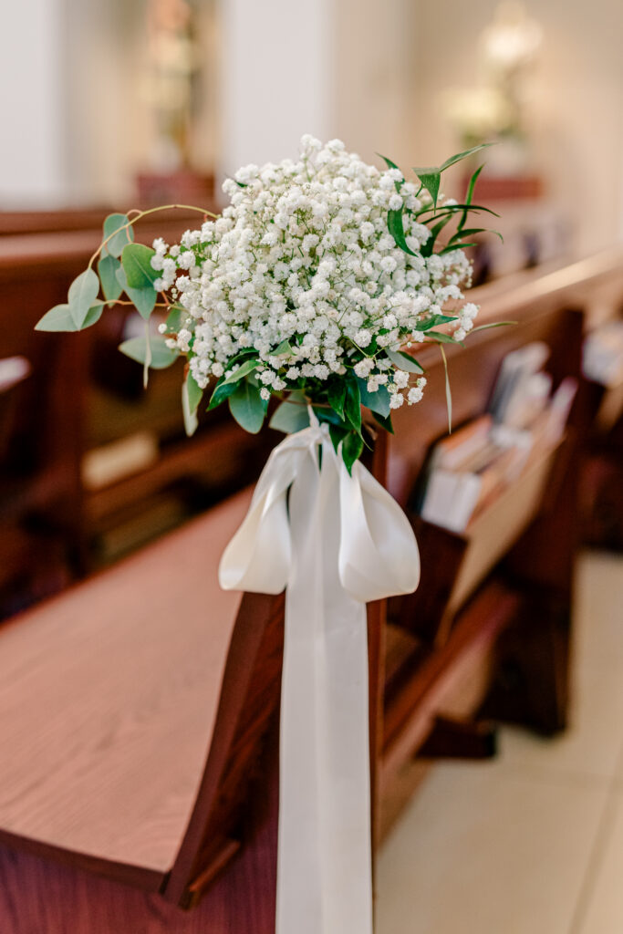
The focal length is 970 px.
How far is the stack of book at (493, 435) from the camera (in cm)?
153.9
